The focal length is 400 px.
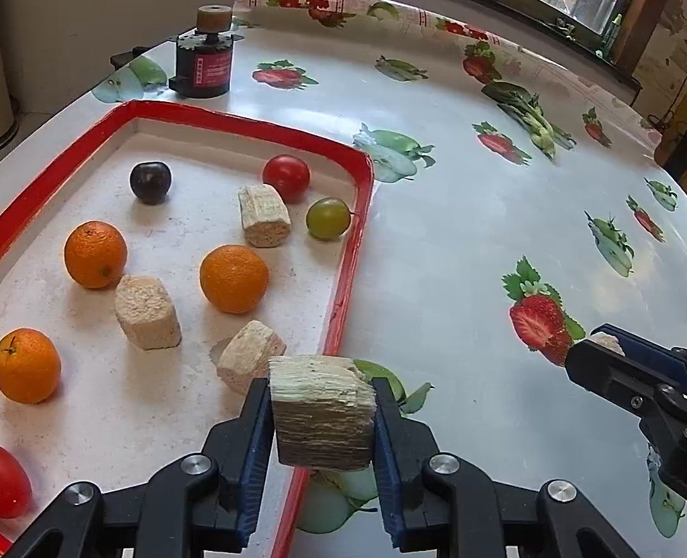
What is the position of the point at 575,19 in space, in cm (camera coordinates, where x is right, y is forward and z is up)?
(89.2, 105.7, 97.3)

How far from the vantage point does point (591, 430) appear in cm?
21.1

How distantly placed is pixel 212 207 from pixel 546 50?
1424 mm

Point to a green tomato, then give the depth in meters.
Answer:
(327, 218), 0.242 meters

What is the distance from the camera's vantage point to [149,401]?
16.1 centimetres

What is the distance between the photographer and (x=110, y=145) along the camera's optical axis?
0.850 ft

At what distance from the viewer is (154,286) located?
0.166 metres

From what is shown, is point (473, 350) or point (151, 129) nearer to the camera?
point (473, 350)

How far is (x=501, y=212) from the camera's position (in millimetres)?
333

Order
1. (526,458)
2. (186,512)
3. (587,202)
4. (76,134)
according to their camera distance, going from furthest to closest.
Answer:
(587,202) → (76,134) → (526,458) → (186,512)

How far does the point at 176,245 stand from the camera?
22.2cm

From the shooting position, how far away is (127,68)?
0.314m

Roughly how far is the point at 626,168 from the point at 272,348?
0.723 meters

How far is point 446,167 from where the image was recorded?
35.7cm

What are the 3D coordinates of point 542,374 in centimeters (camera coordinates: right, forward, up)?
(13.1, 23.1, -6.2)

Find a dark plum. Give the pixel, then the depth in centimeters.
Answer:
(150, 181), 22.5 centimeters

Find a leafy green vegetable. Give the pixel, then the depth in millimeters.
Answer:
(527,113), 502 millimeters

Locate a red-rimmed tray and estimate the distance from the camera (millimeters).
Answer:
[360,225], 233 millimeters

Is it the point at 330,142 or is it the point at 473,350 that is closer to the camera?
the point at 473,350

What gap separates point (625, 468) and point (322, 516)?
0.210 m
